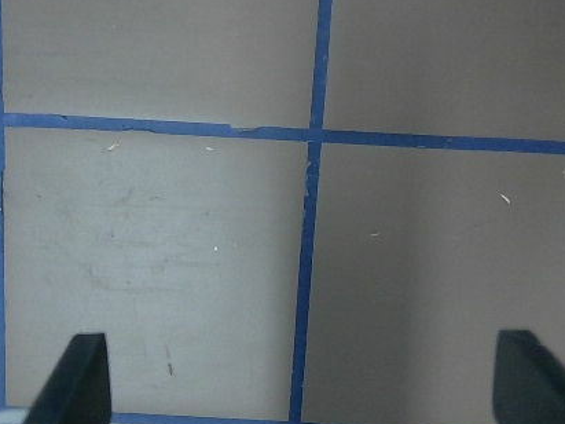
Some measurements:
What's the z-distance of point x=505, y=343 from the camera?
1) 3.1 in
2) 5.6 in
2
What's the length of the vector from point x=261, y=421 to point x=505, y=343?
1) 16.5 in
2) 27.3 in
1
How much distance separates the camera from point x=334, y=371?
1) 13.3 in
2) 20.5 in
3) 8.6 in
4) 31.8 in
2
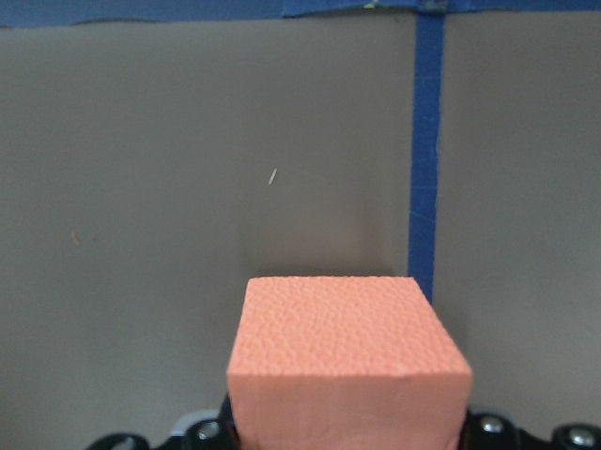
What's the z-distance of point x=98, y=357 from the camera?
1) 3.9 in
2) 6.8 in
2
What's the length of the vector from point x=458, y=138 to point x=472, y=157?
0.4 in.
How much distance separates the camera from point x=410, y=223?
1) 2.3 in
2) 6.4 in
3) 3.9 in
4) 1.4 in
2
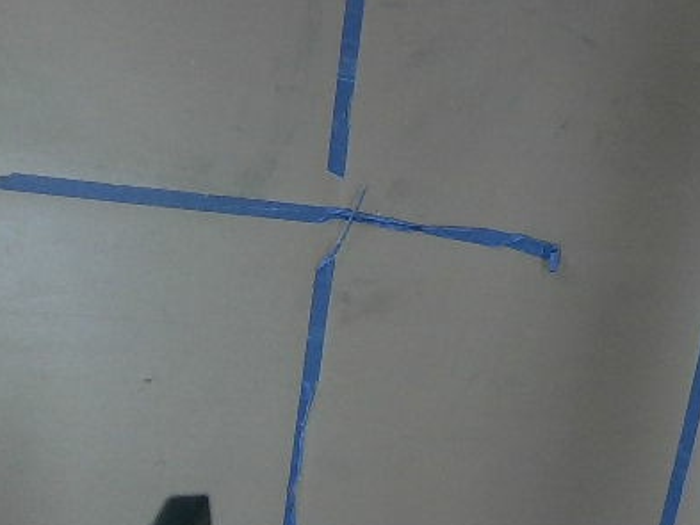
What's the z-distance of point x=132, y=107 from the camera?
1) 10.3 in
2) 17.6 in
2
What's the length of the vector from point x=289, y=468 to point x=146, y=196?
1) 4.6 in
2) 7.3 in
2
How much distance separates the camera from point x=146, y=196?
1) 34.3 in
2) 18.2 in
2
